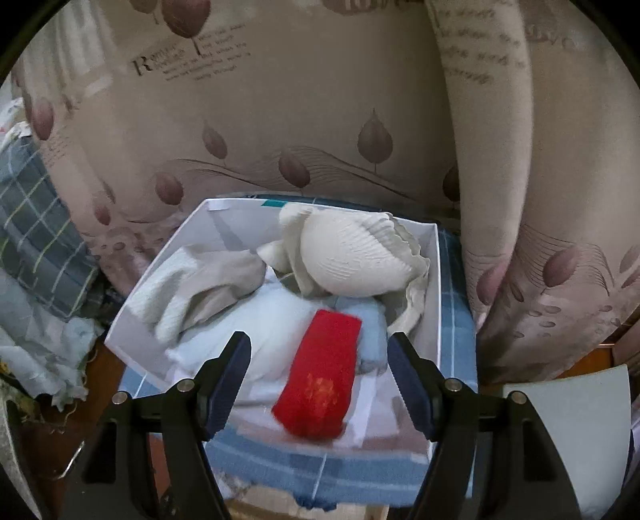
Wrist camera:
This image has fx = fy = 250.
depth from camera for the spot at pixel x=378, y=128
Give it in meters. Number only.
0.294
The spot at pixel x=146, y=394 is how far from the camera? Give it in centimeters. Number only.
23.4
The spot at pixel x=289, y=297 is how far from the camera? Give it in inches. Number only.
10.1
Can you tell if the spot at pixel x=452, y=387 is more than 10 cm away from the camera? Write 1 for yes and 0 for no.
0
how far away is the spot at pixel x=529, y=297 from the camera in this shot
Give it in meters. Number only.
0.302
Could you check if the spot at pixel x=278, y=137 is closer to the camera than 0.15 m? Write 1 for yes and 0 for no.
0
